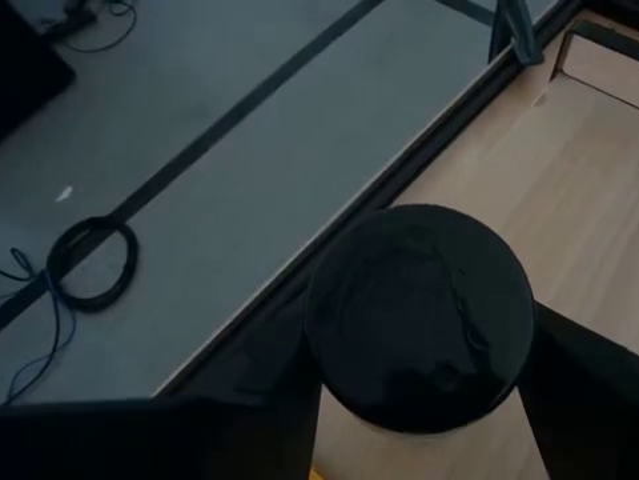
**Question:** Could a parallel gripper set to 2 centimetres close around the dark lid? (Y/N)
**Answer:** N

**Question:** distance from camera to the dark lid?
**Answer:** 7.8 centimetres

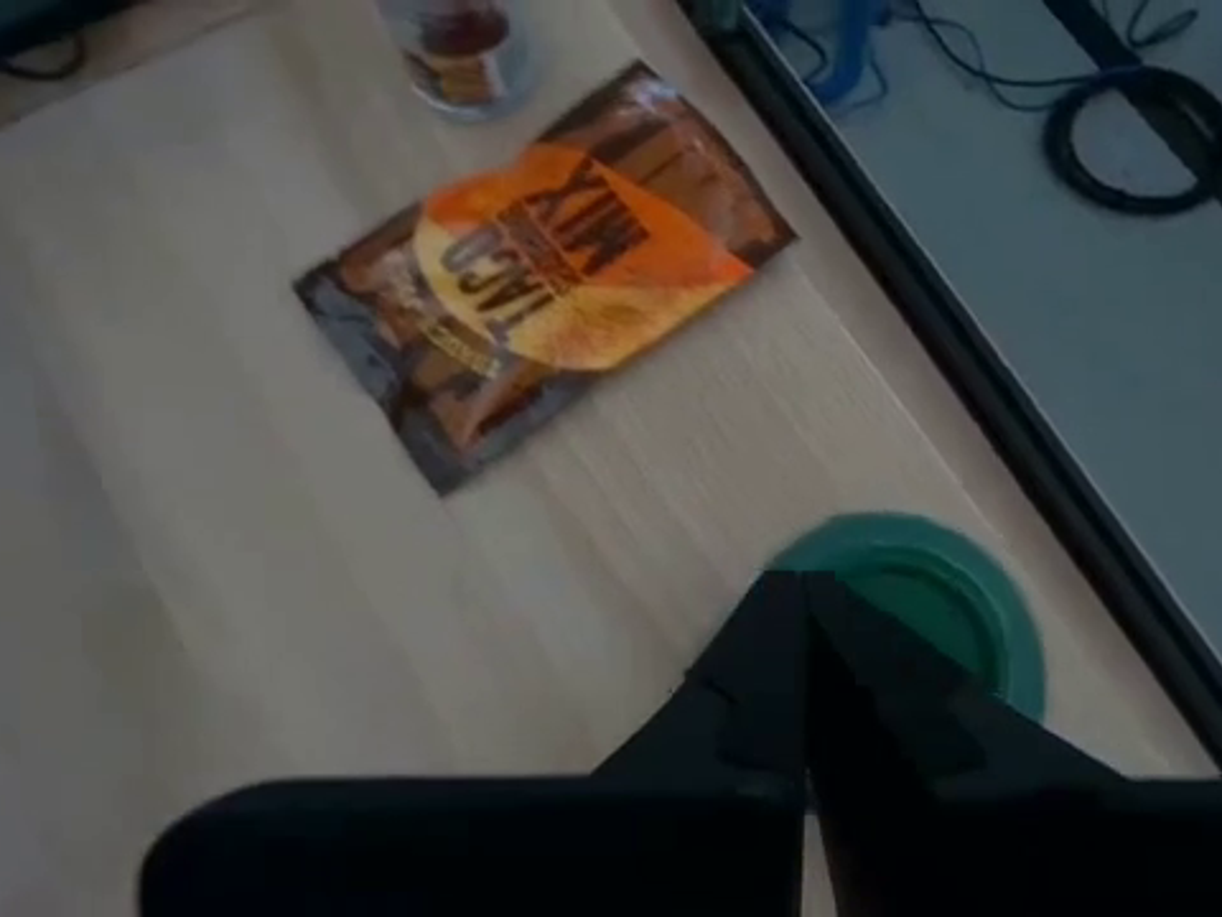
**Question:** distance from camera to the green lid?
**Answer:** 11.9 centimetres

